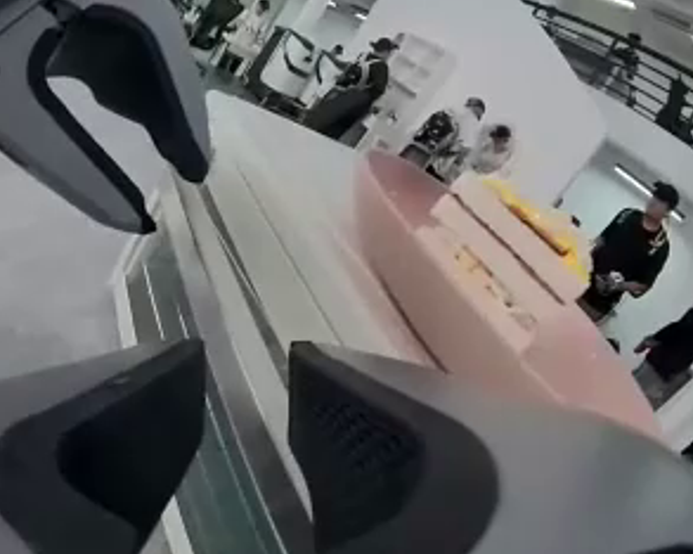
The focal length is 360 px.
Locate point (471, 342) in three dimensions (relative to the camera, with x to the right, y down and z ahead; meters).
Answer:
(0.046, 0.024, 0.137)

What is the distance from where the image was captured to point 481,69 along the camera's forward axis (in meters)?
3.52

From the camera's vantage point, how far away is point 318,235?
0.18 m

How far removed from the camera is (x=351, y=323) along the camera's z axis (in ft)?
0.53

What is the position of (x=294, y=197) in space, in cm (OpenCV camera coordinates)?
(-2.9, -4.4, 19.9)

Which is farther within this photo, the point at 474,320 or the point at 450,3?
the point at 450,3

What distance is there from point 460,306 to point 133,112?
0.18 m

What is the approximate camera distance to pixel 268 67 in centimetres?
411.7

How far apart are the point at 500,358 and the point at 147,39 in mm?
190

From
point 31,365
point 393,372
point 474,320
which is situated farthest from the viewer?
point 31,365

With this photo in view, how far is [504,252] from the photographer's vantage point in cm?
18.8

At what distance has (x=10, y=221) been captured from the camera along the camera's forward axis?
0.31m

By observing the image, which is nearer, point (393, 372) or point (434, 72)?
point (393, 372)

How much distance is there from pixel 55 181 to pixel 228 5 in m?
4.31

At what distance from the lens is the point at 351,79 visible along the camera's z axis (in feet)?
11.93

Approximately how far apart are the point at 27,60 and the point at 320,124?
7.810ft

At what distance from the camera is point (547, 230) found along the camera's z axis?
0.592ft

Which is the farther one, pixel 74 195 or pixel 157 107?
pixel 157 107

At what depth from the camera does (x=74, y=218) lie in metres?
0.38

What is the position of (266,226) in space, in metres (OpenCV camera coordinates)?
(-0.043, -0.027, 0.191)

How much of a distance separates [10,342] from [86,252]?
0.16 meters

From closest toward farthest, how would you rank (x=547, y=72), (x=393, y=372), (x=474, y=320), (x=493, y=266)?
(x=393, y=372) → (x=474, y=320) → (x=493, y=266) → (x=547, y=72)

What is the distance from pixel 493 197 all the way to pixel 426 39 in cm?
471.2
